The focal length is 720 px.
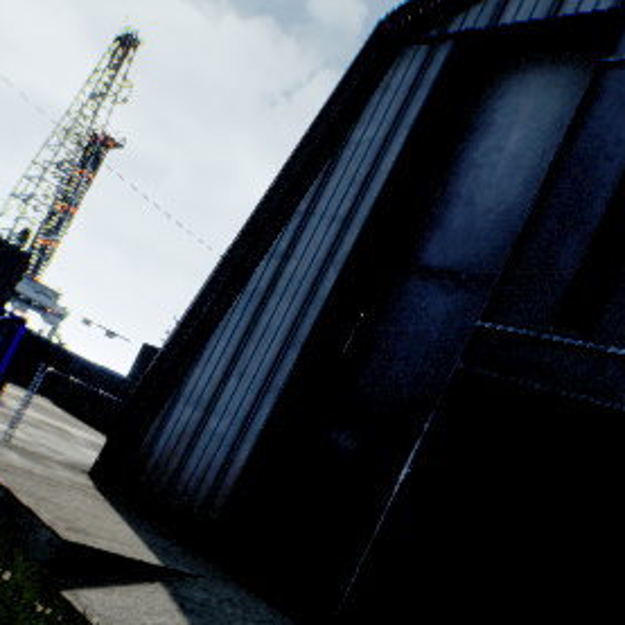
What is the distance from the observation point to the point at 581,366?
9.02 meters

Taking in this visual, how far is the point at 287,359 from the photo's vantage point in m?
13.5

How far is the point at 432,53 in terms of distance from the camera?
15011 mm

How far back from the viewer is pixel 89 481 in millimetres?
14785

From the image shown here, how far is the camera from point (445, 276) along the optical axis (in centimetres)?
1249

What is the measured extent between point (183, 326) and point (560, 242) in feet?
27.7

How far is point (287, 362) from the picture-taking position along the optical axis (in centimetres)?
1347

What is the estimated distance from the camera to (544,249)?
10434 millimetres

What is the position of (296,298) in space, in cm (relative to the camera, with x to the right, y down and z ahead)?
(-22, -14, 1421)

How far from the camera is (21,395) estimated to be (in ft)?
119

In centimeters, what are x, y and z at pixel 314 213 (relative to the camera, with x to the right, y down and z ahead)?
(15, -181, 1516)

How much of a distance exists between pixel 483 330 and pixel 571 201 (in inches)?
87.2

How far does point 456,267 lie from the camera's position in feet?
40.7

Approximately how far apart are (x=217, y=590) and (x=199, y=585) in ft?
0.85

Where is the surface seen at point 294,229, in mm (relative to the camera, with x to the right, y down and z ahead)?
(-261, -1524, 15392)
